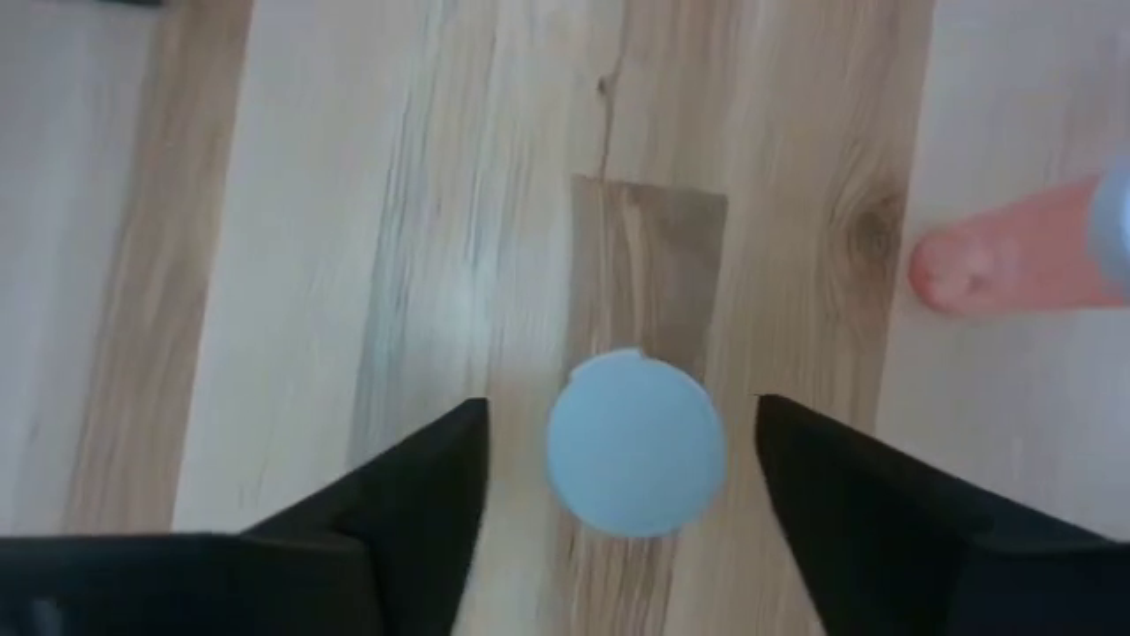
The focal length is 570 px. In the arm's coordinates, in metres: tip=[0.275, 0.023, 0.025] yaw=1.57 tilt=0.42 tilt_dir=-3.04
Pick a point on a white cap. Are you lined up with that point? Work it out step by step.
White cap: pixel (638, 440)
Going straight down, the gripper lands at: (623, 424)
Gap right in the picture ≈ 0.001 m
Gap up in the picture ≈ 0.001 m
Picture right, in the arm's axes = (cos(yaw), sin(yaw)) = (cos(1.57), sin(1.57)) = (0.001, 1.000)
Picture up, in the arm's axes = (-sin(yaw), cos(yaw)) = (-1.000, 0.001)
Move = gap right × picture right + gap up × picture up = 0.001 × (0.001, 1.000) + 0.001 × (-1.000, 0.001) = (-0.001, 0.001) m
Goal = tip + move = (0.275, 0.023) + (-0.001, 0.001) = (0.274, 0.024) m
Distance to move = √((-0.001)² + 0.001²) = 0.001 m
Lined up (within 0.02 m)? 0.001 < 0.02, so yes
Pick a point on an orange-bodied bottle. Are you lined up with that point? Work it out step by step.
Orange-bodied bottle: pixel (1033, 257)
Going straight down, the gripper lands at: (623, 424)
Gap right in the picture ≈ 0.075 m
Gap up in the picture ≈ 0.031 m
Picture right, in the arm's axes = (cos(yaw), sin(yaw)) = (cos(1.57), sin(1.57)) = (0.001, 1.000)
Picture up, in the arm's axes = (-sin(yaw), cos(yaw)) = (-1.000, 0.001)
Move = gap right × picture right + gap up × picture up = 0.075 × (0.001, 1.000) + 0.031 × (-1.000, 0.001) = (-0.031, 0.075) m
Goal = tip + move = (0.275, 0.023) + (-0.031, 0.075) = (0.244, 0.098) m
Distance to move = √((-0.031)² + 0.075²) = 0.081 m
Lined up (within 0.02 m)? 0.081 ≥ 0.02, so no
